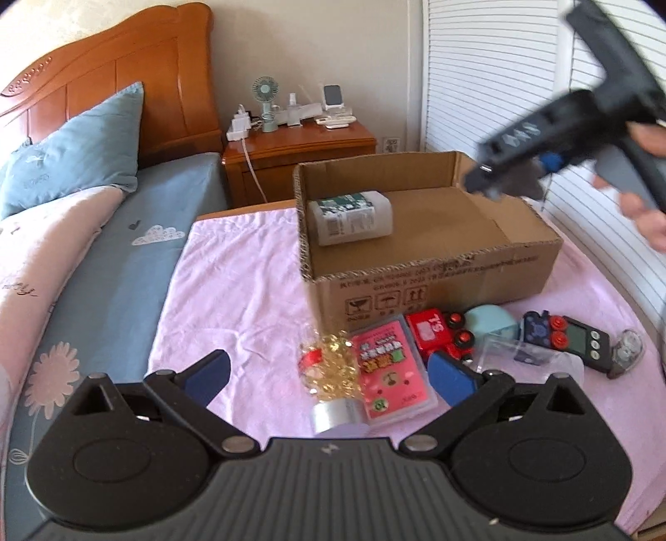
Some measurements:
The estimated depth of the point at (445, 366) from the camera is 120 mm.
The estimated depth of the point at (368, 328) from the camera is 266 mm.
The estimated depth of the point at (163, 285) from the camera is 484 mm.
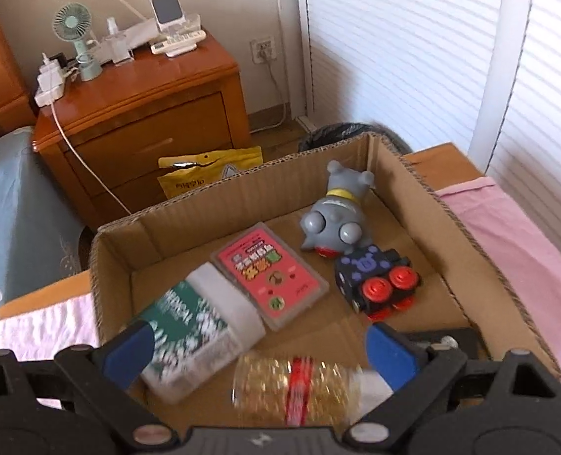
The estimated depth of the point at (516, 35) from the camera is 393 mm.
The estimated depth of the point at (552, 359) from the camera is 164 mm.
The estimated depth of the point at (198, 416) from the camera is 221 mm.
